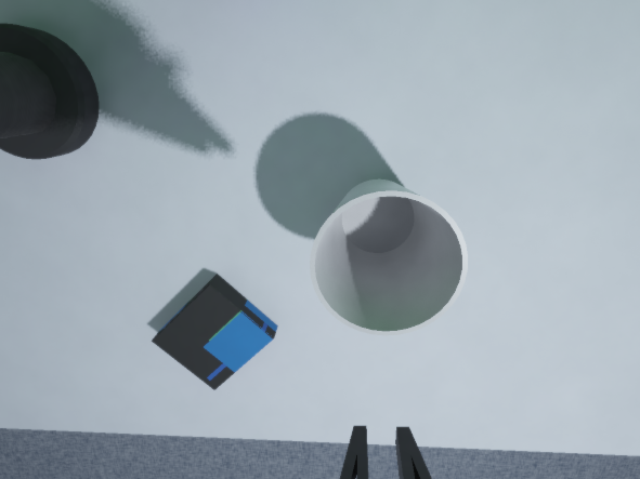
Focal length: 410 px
Question: Is pixel (x=100, y=26) on the left or right of the gripper as seen in the photo?
Answer: Left

Question: Is pixel (x=113, y=57) on the left or right of the gripper as seen in the photo?
Answer: Left

Question: Is the box at pixel (x=216, y=333) on the left or right of the gripper as seen in the photo?
Answer: Left

Question: Is pixel (x=401, y=43) on the left or right of the gripper as seen in the photo?
Answer: Right

Question: Moving forward 10 cm along where it's aimed, does the hand stay short of pixel (x=113, y=57)? True or false?
Answer: True

Question: Looking down the gripper's axis, how far ahead of the tips is the box at pixel (x=216, y=333)?
Answer: 18.1 cm

Question: distance camera pixel (x=401, y=43)
Answer: 28.2 cm

Question: Would pixel (x=100, y=26) remain out ahead of the end effector after it moves 10 cm forward? True or false?
Answer: True

